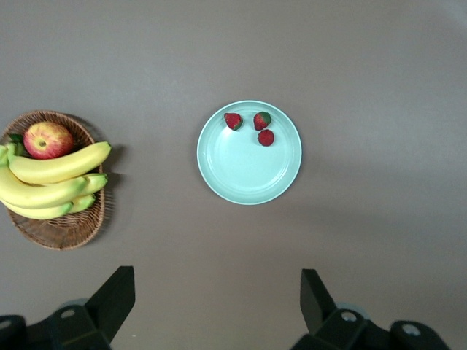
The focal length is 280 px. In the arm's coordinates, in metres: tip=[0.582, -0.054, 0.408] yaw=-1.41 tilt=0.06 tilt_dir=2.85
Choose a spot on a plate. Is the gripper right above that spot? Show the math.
Plate: at (244, 168)
Where the gripper would land: (235, 181)
Error right in the picture: about 0.018 m
Error up in the picture: about 0.026 m
Picture right, in the arm's axes = (cos(yaw), sin(yaw)) = (cos(-1.41), sin(-1.41)) = (0.160, -0.987)
Picture up, in the arm's axes = (-sin(yaw), cos(yaw)) = (0.987, 0.160)
Move = error right * picture right + error up * picture up = 0.018 * (0.160, -0.987) + 0.026 * (0.987, 0.160) = (0.029, -0.014) m
New position = tip + move = (0.582, -0.054) + (0.029, -0.014) = (0.611, -0.068) m
Distance to move = sqrt(0.029^2 + (-0.014)^2) = 0.032 m
Lined up (within 0.02 m)? 0.032 >= 0.02, so no
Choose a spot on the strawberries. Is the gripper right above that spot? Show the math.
Strawberries: at (262, 120)
Where the gripper would land: (235, 181)
Error right in the picture: about 0.052 m
Error up in the picture: about 0.116 m
Picture right, in the arm's axes = (cos(yaw), sin(yaw)) = (cos(-1.41), sin(-1.41)) = (0.160, -0.987)
Picture up, in the arm's axes = (-sin(yaw), cos(yaw)) = (0.987, 0.160)
Move = error right * picture right + error up * picture up = 0.052 * (0.160, -0.987) + 0.116 * (0.987, 0.160) = (0.123, -0.033) m
New position = tip + move = (0.582, -0.054) + (0.123, -0.033) = (0.705, -0.087) m
Distance to move = sqrt(0.123^2 + (-0.033)^2) = 0.127 m
Lined up (within 0.02 m)? 0.127 >= 0.02, so no
